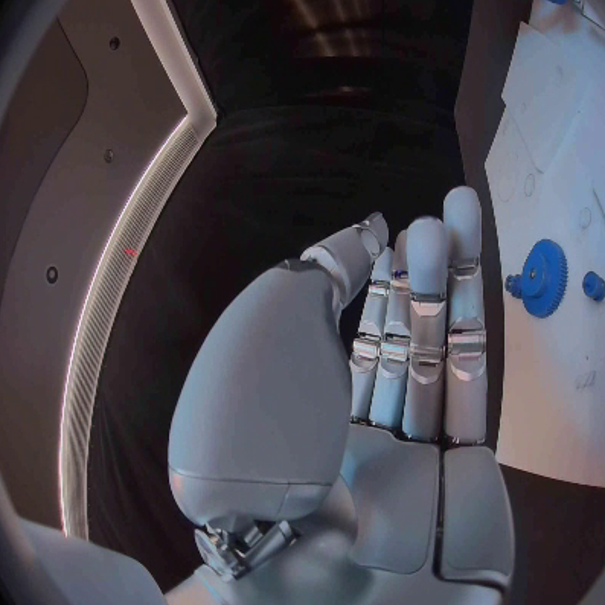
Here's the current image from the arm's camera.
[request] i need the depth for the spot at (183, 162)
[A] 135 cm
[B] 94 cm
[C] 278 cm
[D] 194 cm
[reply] [A] 135 cm
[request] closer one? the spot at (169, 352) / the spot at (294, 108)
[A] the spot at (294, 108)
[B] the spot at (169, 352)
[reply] [B] the spot at (169, 352)
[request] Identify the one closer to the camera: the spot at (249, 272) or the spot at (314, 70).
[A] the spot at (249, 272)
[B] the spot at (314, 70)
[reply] [A] the spot at (249, 272)
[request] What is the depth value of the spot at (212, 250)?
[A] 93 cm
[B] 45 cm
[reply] [A] 93 cm
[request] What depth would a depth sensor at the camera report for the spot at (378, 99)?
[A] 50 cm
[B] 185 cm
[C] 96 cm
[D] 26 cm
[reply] [C] 96 cm
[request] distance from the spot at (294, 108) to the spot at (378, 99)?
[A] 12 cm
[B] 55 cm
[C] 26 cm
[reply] [B] 55 cm
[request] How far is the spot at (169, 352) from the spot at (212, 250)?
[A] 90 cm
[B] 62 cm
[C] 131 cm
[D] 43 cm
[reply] [D] 43 cm
